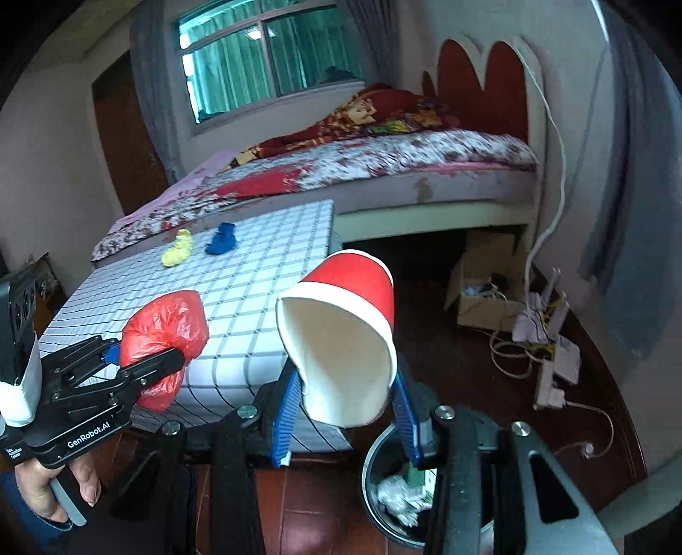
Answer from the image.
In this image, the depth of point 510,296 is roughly 75 centimetres.
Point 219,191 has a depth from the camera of 76 centimetres.
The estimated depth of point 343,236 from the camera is 81 centimetres.
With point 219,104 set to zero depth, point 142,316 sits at -152 centimetres.
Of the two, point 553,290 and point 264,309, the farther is point 553,290.
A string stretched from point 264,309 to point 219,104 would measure 237 centimetres.
